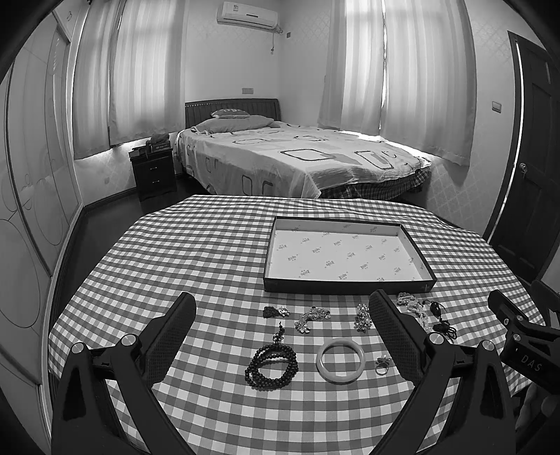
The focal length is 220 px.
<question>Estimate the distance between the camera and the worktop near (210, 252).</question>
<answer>roughly 0.449 m</answer>
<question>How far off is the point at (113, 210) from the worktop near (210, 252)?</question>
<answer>roughly 2.089 m</answer>
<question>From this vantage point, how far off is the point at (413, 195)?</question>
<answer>roughly 1.725 m</answer>
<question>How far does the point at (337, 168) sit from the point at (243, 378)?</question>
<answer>roughly 0.799 m</answer>
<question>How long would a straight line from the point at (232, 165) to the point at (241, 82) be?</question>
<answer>roughly 2.022 m</answer>
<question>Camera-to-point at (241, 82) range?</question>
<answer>roughly 2.303 m</answer>
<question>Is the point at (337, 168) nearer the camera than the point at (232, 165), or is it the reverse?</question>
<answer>the point at (337, 168)</answer>
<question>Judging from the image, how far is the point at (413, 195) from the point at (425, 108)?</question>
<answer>roughly 0.825 m</answer>
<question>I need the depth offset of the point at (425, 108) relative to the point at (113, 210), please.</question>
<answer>roughly -0.479 m</answer>
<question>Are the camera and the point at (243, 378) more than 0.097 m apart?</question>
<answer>yes</answer>
